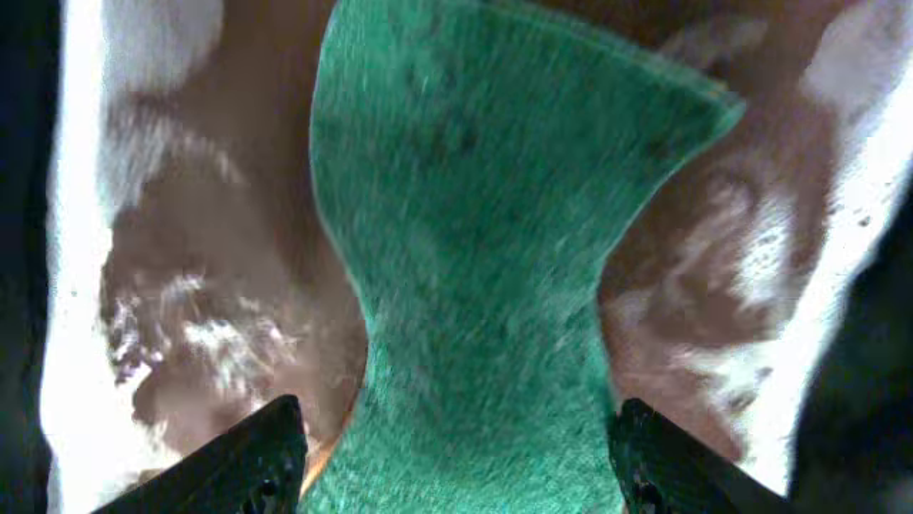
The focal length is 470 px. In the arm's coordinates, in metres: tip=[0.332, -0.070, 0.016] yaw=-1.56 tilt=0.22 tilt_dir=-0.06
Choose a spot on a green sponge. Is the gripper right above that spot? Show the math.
Green sponge: at (478, 271)
Going straight down, the gripper lands at: (455, 398)
Error right in the image ~ 0.004 m
Error up in the image ~ 0.029 m
Image right, in the arm's axes = (cos(yaw), sin(yaw)) = (cos(-1.56), sin(-1.56)) = (0.011, -1.000)
Image up, in the arm's axes = (-sin(yaw), cos(yaw)) = (1.000, 0.011)
Move = error right * image right + error up * image up = 0.004 * (0.011, -1.000) + 0.029 * (1.000, 0.011) = (0.029, -0.004) m
Goal = tip + move = (0.332, -0.070) + (0.029, -0.004) = (0.361, -0.074) m
Length of the move = sqrt(0.029**2 + (-0.004)**2) = 0.029 m
Lined up (within 0.02 m)? 0.029 >= 0.02, so no
